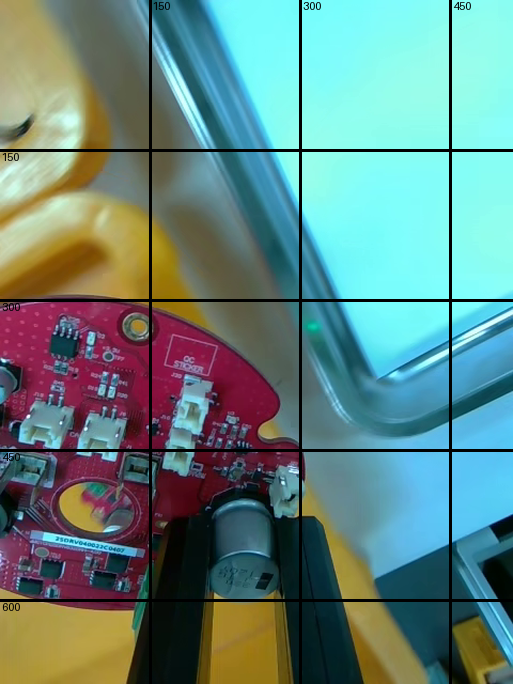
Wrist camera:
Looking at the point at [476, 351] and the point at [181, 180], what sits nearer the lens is the point at [181, 180].
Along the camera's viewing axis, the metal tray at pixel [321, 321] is 7.9in out.
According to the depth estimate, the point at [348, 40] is 6.8in from the camera.
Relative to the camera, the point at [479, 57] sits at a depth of 7.1in.
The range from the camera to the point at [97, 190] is 7.3in.
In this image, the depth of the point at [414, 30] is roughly 6.8in.
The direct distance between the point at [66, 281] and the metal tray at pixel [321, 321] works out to 4.8in.
